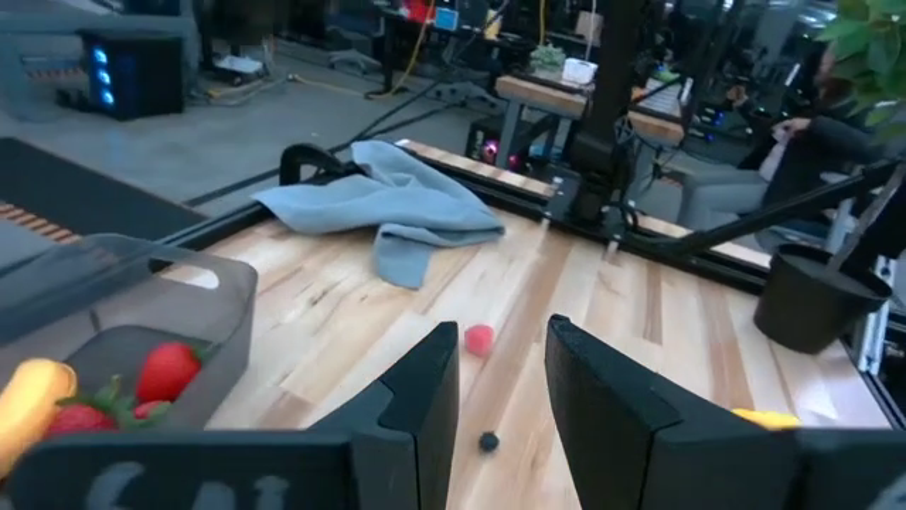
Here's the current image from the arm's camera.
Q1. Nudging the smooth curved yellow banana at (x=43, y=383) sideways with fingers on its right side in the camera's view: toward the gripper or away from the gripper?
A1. Away from the gripper.

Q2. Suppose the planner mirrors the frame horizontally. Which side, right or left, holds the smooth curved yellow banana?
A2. Right.

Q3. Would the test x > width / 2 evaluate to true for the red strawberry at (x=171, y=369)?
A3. No.

